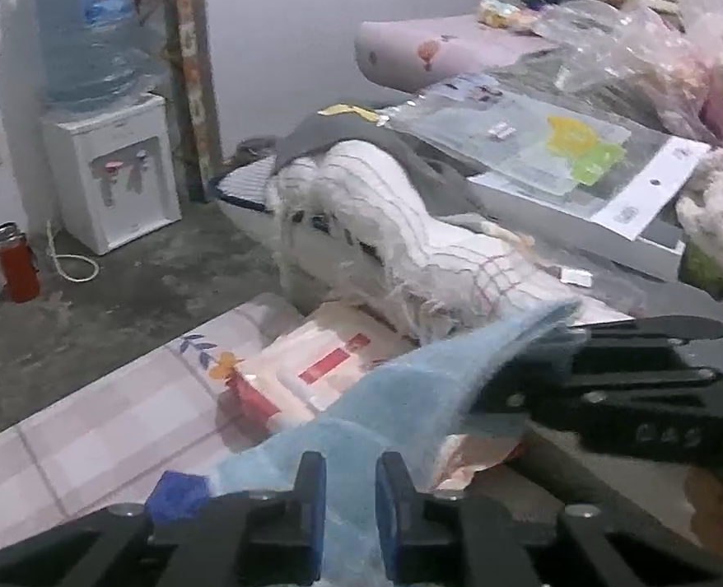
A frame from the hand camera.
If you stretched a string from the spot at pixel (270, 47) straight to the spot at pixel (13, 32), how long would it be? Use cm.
79.4 cm.
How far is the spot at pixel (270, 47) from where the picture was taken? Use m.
1.824 m.
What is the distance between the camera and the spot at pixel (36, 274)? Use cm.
140.6 cm.
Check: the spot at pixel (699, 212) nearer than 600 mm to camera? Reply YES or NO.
YES.
